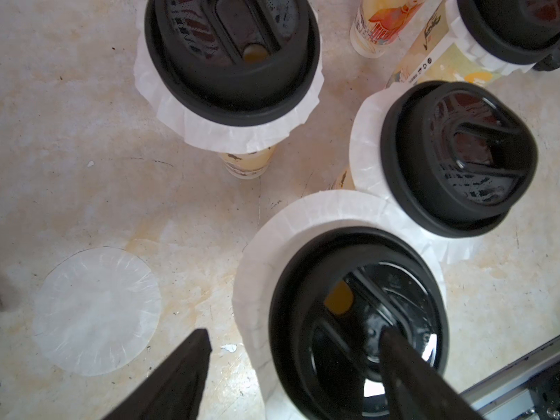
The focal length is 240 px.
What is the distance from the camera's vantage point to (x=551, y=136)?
359mm

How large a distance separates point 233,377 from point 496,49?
35.8 cm

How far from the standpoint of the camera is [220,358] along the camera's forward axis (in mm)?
266

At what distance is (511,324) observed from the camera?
1.018 ft

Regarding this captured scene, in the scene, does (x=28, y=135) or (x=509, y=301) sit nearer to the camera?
(x=28, y=135)

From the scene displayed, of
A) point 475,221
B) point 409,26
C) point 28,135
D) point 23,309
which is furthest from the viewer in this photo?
point 409,26

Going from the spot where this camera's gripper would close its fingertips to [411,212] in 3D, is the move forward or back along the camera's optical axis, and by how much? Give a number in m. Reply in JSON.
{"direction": "forward", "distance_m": 0.026}

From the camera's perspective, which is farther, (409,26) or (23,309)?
(409,26)

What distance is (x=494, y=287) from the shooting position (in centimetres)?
31.4

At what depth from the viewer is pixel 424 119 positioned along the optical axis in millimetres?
116

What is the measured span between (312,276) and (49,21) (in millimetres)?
416

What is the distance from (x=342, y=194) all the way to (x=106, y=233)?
10.59 inches

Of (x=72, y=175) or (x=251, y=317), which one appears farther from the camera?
(x=72, y=175)

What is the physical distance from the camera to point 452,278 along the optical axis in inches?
12.16

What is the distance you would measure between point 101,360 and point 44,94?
280mm

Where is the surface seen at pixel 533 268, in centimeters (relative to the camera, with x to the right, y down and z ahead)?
(37.1, 8.1, 32.5)

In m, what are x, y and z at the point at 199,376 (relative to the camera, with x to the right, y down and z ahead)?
(-0.030, 0.059, 0.092)

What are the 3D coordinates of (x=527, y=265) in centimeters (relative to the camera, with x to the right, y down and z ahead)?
(36.2, 7.6, 32.4)

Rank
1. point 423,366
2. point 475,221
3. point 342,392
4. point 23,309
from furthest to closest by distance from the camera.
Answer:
point 23,309
point 475,221
point 342,392
point 423,366

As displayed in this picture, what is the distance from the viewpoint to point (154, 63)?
0.387 feet

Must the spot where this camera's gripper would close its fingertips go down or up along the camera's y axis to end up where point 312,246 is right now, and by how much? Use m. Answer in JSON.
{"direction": "up", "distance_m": 0.033}

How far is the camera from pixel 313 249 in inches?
4.33

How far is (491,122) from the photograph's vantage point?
122 mm

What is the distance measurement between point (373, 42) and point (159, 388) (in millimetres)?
388

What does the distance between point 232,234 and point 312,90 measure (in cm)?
19.1

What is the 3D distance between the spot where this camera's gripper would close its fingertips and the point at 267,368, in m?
0.02

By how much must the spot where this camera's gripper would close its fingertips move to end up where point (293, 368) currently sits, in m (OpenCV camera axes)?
(0.001, 0.014, 0.006)
